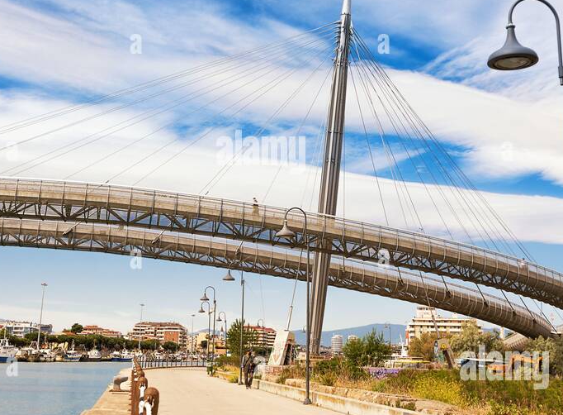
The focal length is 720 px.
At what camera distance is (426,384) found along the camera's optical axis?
23.5 meters

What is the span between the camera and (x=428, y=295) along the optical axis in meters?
79.2

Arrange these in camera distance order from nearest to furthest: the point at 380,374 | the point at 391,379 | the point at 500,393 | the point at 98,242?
the point at 500,393, the point at 391,379, the point at 380,374, the point at 98,242

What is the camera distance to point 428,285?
258 ft

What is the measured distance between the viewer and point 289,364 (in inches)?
2145

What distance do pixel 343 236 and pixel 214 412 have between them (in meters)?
44.4

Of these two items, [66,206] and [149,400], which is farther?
[66,206]

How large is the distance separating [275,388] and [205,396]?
607 cm

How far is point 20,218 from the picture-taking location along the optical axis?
227ft

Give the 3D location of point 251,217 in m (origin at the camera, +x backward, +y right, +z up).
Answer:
(-66.11, -2.80, -0.94)

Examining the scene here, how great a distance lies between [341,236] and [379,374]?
3065 centimetres

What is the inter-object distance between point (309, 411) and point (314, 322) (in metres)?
28.9

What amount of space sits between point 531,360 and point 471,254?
15416 millimetres

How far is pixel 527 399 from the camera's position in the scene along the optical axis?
57.6ft

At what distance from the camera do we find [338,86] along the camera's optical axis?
178 ft

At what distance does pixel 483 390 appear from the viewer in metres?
20.2

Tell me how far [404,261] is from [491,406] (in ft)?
185

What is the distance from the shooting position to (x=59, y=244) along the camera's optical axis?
77.7 metres

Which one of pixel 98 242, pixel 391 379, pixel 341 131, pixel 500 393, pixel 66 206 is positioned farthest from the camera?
pixel 98 242

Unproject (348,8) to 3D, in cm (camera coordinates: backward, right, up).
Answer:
(-5845, 547, 1620)

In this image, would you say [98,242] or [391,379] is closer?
[391,379]

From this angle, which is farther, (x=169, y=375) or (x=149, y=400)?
(x=169, y=375)

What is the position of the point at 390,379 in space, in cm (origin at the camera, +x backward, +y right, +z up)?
(-3016, 449, -710)
